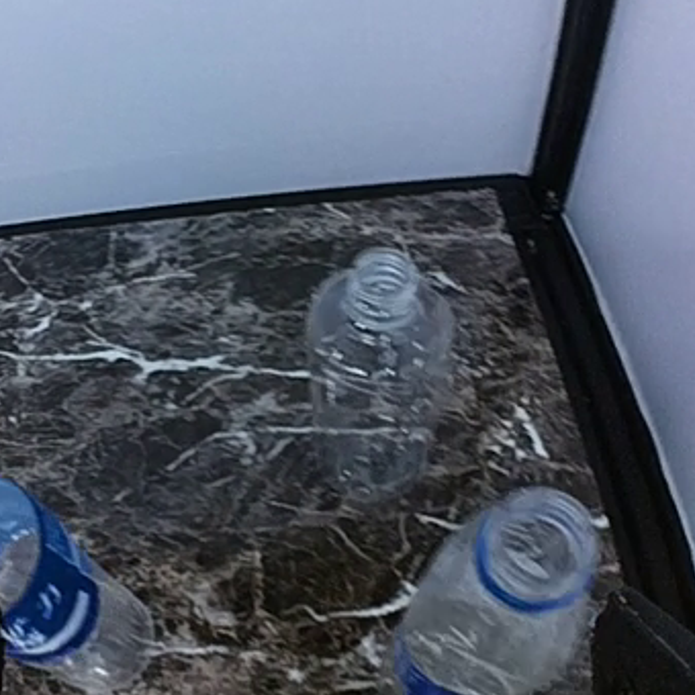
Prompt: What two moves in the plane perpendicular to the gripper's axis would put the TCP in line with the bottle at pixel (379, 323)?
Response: 4 cm to the right and 6 cm down

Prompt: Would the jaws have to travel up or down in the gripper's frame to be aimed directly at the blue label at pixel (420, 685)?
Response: Down

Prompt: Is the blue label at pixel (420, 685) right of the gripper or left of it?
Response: Right

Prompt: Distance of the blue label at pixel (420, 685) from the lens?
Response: About 23 cm

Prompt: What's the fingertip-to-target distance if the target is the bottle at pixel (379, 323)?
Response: About 21 cm

